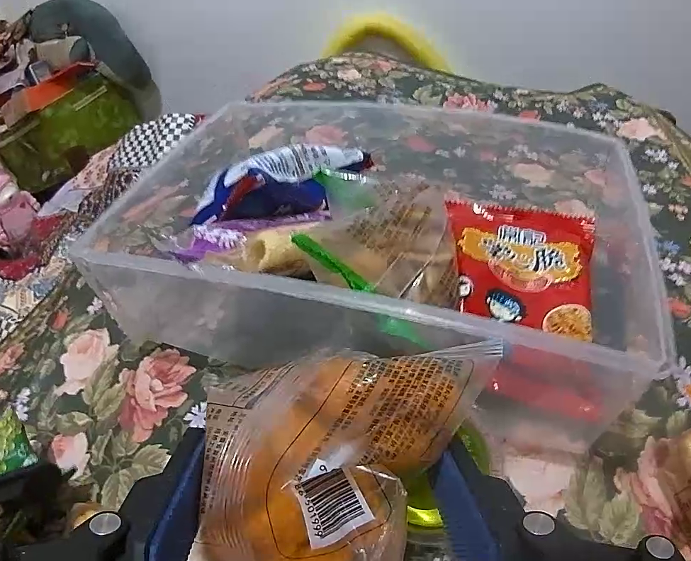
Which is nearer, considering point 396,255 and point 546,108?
point 396,255

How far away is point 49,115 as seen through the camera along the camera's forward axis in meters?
1.152

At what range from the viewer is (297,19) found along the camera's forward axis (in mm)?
1235

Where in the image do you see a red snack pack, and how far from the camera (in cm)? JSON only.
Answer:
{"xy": [526, 267], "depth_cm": 20.1}

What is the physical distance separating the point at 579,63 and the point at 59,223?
1.470 meters

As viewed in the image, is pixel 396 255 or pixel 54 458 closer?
pixel 396 255

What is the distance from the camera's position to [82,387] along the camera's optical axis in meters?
0.223

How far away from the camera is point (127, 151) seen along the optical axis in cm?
91.1

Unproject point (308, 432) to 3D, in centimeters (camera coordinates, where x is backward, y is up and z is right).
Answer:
(-9.5, -3.4, -0.8)

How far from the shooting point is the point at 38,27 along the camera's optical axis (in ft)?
3.866

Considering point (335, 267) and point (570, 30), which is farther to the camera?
point (570, 30)

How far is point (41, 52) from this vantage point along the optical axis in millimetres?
1221

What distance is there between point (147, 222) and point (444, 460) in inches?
7.78

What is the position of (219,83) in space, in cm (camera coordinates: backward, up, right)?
(-144.8, 73.5, -44.5)

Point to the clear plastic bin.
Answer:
(260, 324)

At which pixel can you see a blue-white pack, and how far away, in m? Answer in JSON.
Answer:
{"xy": [281, 182], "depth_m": 0.213}

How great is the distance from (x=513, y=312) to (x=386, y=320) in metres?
0.074

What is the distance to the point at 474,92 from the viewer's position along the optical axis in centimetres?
51.6

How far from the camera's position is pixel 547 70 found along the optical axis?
1.149 metres

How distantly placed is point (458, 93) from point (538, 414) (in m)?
0.462
